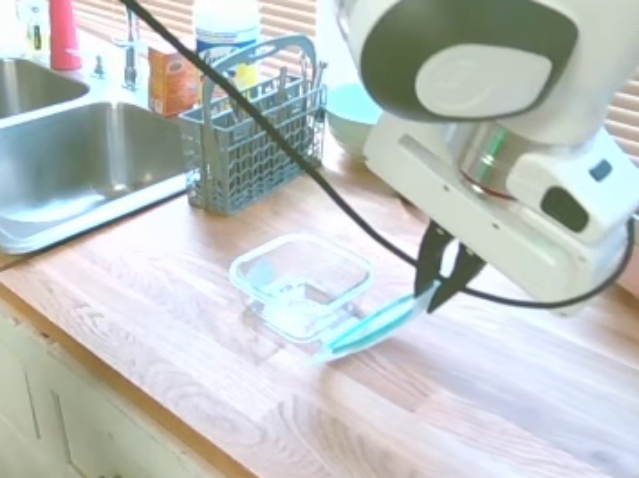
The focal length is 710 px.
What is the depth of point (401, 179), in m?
0.538
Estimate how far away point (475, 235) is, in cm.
50.8
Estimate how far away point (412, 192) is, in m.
0.536
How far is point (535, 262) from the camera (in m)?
0.479
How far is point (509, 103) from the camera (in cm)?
36.7
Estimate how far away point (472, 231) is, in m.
0.509
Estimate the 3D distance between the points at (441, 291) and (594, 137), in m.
0.190
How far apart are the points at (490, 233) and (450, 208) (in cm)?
3.4
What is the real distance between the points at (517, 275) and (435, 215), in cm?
7.3
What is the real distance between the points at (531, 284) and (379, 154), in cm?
14.6
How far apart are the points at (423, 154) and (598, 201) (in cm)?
13.3
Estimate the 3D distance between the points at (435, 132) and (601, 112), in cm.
11.4
